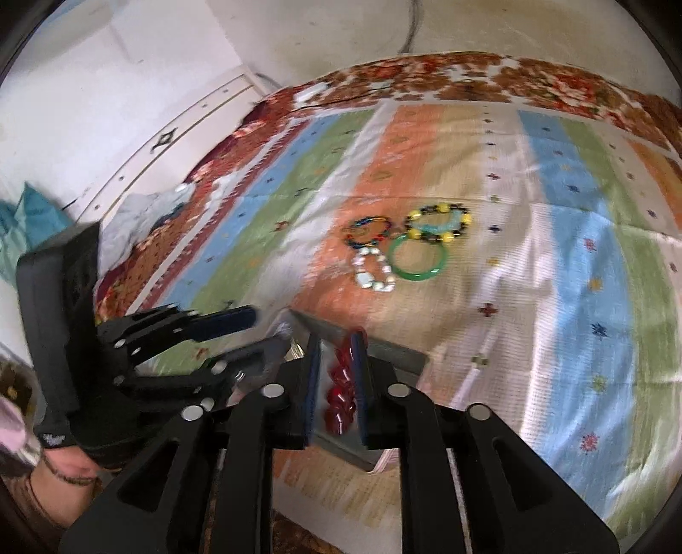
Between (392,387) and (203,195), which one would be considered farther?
(203,195)

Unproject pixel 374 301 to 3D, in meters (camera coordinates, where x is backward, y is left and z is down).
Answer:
(-0.292, -0.039, 0.024)

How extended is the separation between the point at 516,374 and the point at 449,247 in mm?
171

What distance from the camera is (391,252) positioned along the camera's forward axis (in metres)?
0.326

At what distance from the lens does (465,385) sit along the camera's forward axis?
0.201 meters

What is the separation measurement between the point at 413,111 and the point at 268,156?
16.42 inches

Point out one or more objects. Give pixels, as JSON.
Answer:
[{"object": "white cabinet", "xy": [127, 127]}, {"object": "red bead bracelet", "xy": [341, 390]}]

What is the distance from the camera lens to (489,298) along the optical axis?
0.799ft

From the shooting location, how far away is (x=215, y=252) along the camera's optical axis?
1.535 feet

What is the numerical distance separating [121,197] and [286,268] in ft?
2.828

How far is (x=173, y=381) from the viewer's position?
4.04 inches

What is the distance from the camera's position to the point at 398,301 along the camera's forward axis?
283 millimetres

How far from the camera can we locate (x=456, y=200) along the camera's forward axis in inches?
13.28

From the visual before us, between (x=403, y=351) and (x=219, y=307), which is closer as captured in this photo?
(x=403, y=351)

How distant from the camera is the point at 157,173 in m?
0.784

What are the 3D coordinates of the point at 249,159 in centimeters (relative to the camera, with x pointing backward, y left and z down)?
(-71.3, 28.0, -36.9)

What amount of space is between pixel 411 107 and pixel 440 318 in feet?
1.970

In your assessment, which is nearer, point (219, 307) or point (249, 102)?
point (219, 307)
